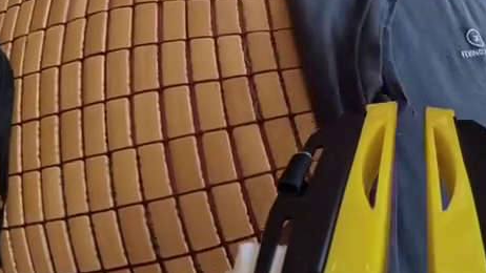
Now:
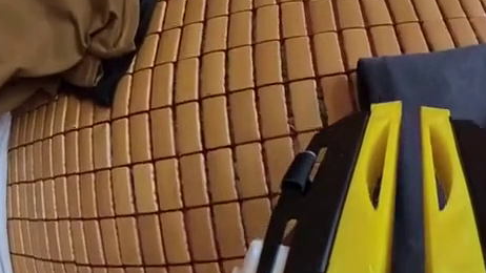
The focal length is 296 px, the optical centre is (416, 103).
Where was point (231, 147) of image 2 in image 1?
out of view
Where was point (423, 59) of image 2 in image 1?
hidden
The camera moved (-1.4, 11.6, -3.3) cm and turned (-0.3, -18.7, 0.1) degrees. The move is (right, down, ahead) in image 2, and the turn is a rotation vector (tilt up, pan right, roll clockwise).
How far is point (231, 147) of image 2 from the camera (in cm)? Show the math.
Same point in image 1: out of view, so can't triangulate
Depth by eye ≈ 19.3 cm
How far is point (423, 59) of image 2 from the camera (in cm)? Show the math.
Same point in image 1: hidden, so can't triangulate
Depth by eye ≈ 23.8 cm
